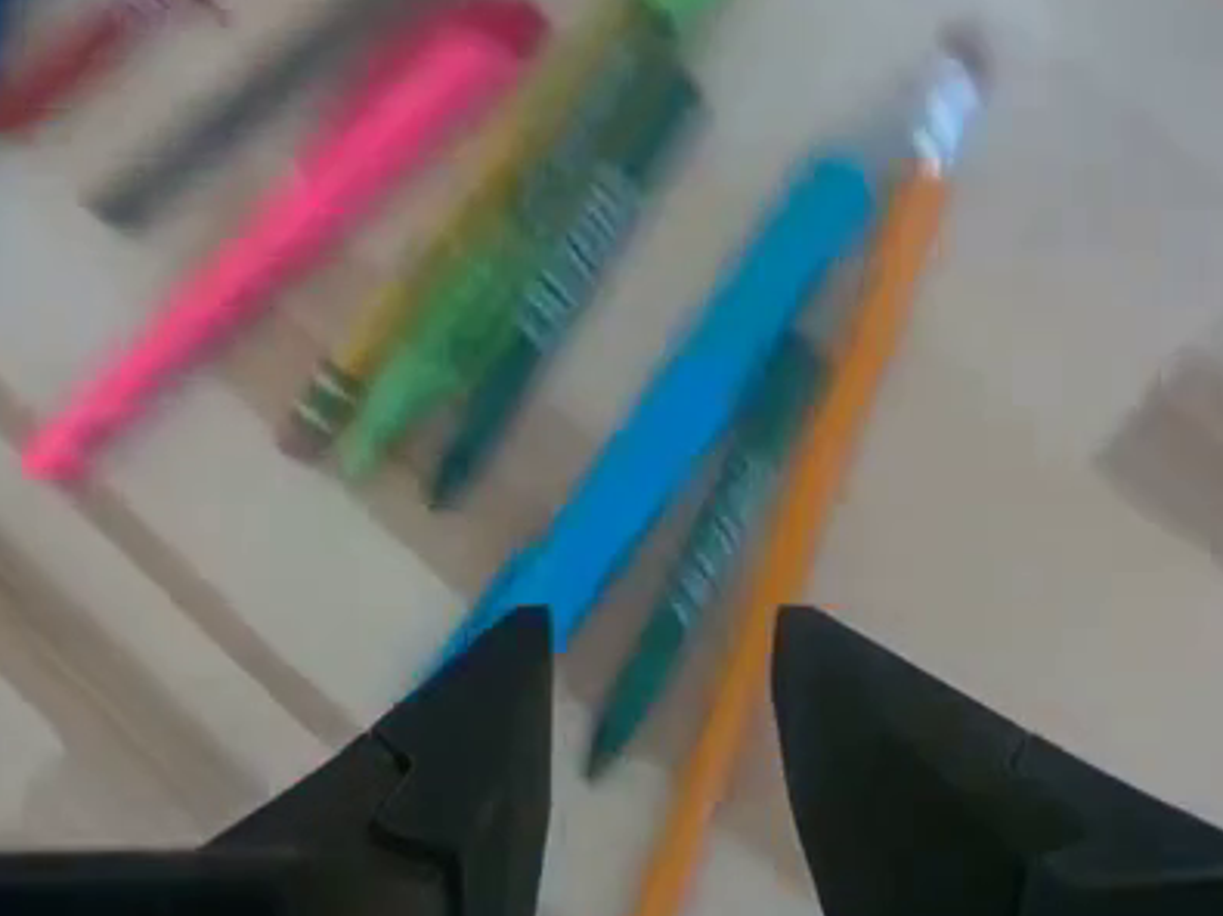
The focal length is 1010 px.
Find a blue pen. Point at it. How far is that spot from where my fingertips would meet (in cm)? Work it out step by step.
Where the fingertips would meet: at (665, 645), depth ≈ 10.9 cm
Blue pen: at (555, 577), depth ≈ 17.8 cm
Forward = object depth − fingertip depth = 17.8 − 10.9 = 6.9 cm
Right of the fingertips ≈ -1.3 cm
Down from the fingertips ≈ 0.0 cm
Straight-line distance = √(forward² + right² + down²) = √(6.9² + (-1.3)² + 0.0²) = 7.0 cm
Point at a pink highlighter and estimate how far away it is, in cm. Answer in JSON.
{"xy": [447, 69], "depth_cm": 17.4}
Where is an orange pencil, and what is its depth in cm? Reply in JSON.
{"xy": [825, 453], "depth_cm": 17.2}
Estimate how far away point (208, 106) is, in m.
0.20
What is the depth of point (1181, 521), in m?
0.16
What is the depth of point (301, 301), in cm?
19.5
